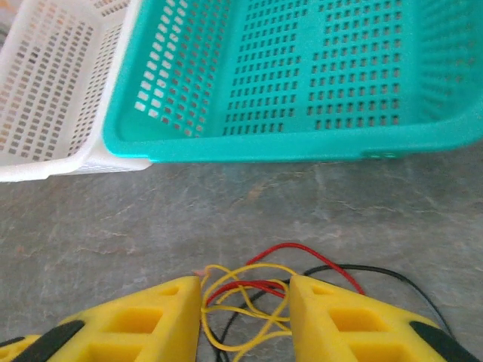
Input: Say how the jaws should travel, in their own frame, to arrive at the teal basket @ 225,79. Tell me briefly.
Output: 2.2 cm to the left, 2.7 cm up and 28.1 cm forward, relative to the hand.
